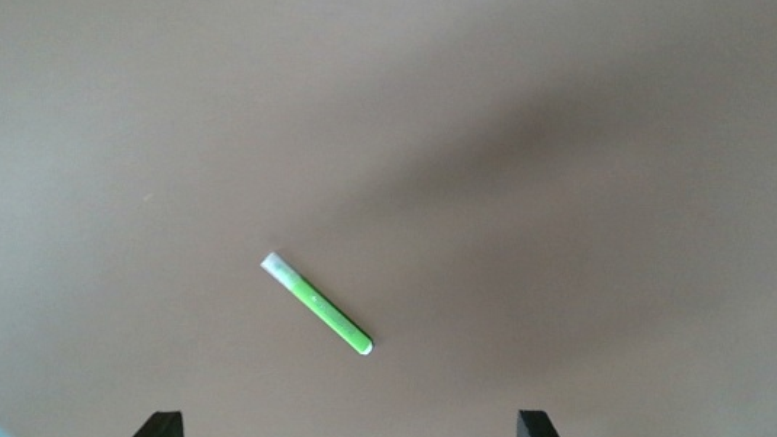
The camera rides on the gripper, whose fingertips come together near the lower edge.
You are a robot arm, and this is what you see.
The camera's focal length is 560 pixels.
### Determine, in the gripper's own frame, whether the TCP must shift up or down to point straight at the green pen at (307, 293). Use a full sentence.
In gripper coordinates, pointing straight at the green pen at (307, 293) requires the gripper to move down.

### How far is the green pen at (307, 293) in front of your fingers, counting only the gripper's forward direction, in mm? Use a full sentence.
The green pen at (307, 293) lies ahead of the gripper tips, along the gripper axis, by 342 mm.

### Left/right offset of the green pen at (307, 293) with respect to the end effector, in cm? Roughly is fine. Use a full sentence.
With respect to the gripper tips, the lateral displacement of the green pen at (307, 293) is 6 cm left.

